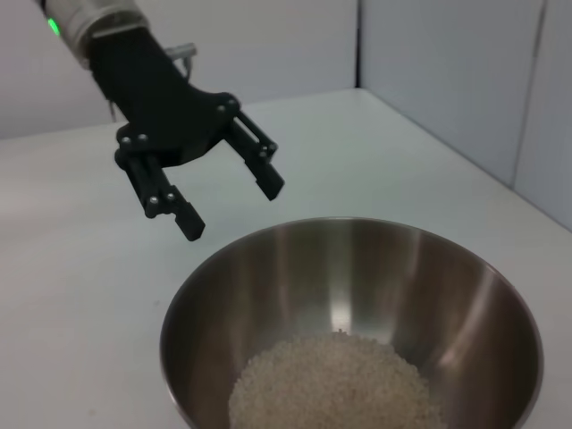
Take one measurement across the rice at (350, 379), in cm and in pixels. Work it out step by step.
Actual span ≈ 13.2 cm
Edge pixels: (237, 379), (425, 379)
Span in the image = 425 − 237 = 188 px
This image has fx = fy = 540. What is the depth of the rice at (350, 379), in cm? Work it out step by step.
Depth = focal length × actual span / span in the image = 540 × 13.2 / 188 = 37.9 cm
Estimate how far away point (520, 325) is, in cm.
32.0
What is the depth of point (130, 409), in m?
0.381
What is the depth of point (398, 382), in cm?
38.2
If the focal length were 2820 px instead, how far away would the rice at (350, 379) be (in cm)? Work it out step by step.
Depth = focal length × actual span / span in the image = 2820 × 13.2 / 188 = 198.0 cm
